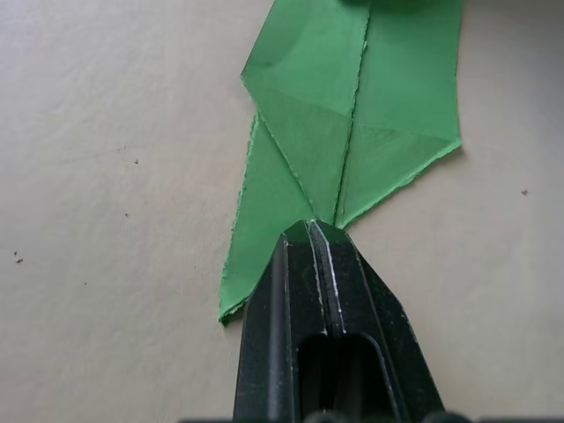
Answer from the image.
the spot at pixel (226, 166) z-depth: 10.9cm.
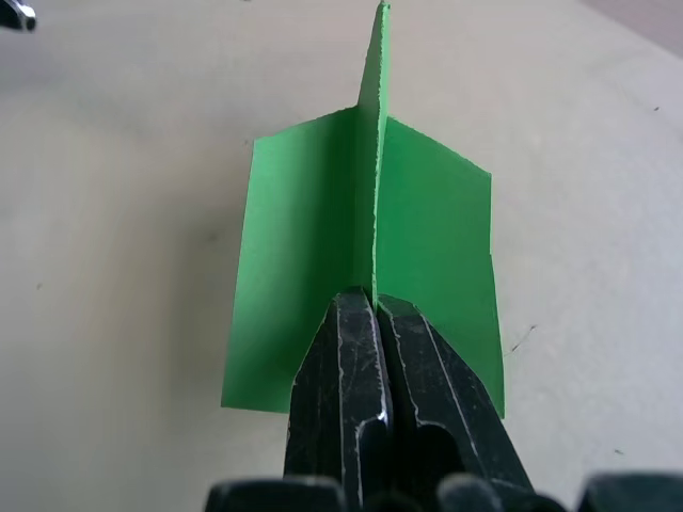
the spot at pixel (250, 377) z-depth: 11.4cm.
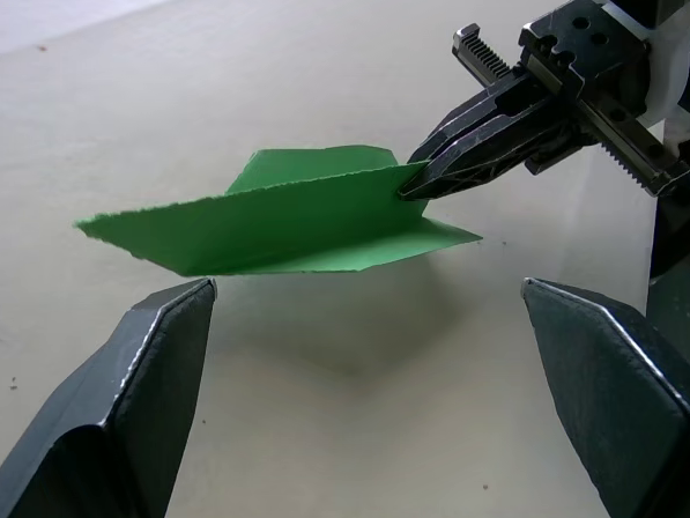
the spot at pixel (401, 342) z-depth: 18.8cm.
